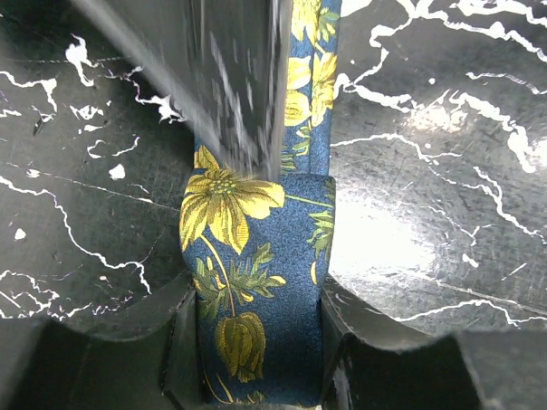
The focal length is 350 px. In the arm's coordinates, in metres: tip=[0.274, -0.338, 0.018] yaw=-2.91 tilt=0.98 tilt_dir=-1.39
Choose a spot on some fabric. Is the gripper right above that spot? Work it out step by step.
Fabric: at (256, 237)
Where the gripper would land: (262, 266)
Error right in the image ≈ -0.004 m
Error up in the image ≈ 0.009 m
Image right, in the arm's axes = (cos(yaw), sin(yaw)) = (cos(-2.91), sin(-2.91)) = (-0.973, -0.230)
Image up, in the arm's axes = (-sin(yaw), cos(yaw)) = (0.230, -0.973)
Move = error right · image right + error up · image up = -0.004 · (-0.973, -0.230) + 0.009 · (0.230, -0.973) = (0.006, -0.008) m
Goal = tip + move = (0.274, -0.338) + (0.006, -0.008) = (0.280, -0.346) m
Distance to move = √(0.006² + (-0.008)²) = 0.010 m
Lined up (within 0.02 m)? 0.010 < 0.02, so yes
